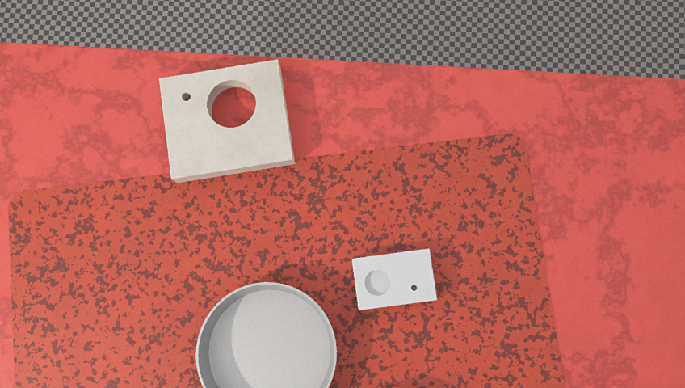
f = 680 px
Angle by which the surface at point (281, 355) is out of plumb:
90°
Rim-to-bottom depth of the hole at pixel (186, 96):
0.5 in
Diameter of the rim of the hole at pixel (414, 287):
0.2 in
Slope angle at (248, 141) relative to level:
0°
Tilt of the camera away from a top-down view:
9°
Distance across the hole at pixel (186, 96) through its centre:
0.3 in
